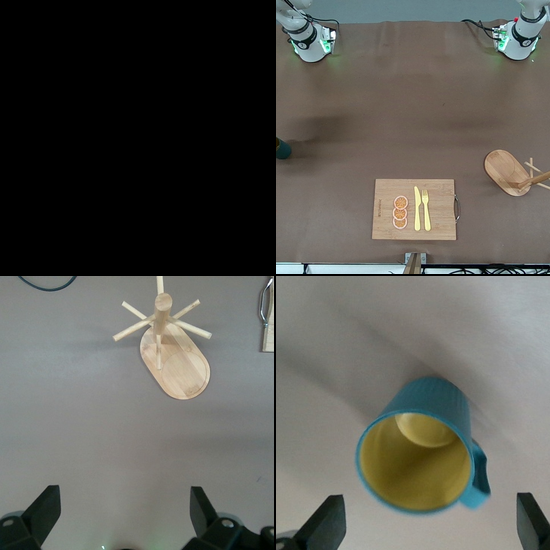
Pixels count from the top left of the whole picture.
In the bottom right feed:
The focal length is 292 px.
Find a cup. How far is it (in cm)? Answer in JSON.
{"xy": [418, 452], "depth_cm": 27.1}
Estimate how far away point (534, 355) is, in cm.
25.4
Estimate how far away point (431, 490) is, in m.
0.22
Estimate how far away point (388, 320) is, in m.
0.25
